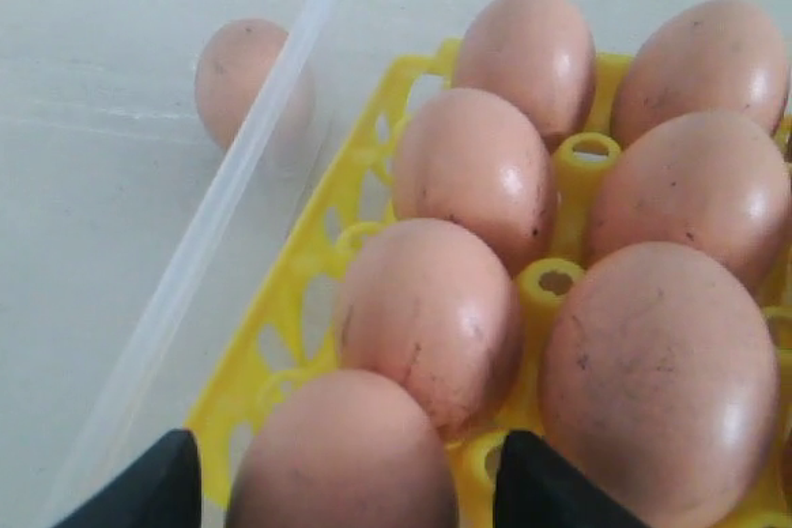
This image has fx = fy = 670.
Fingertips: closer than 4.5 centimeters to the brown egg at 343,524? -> Yes.
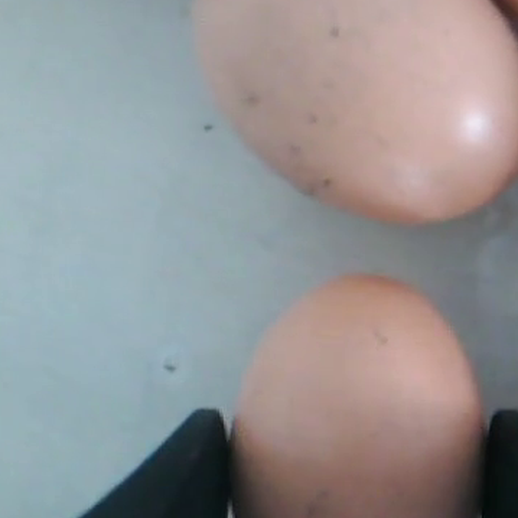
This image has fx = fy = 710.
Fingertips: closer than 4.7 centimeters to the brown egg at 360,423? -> Yes.
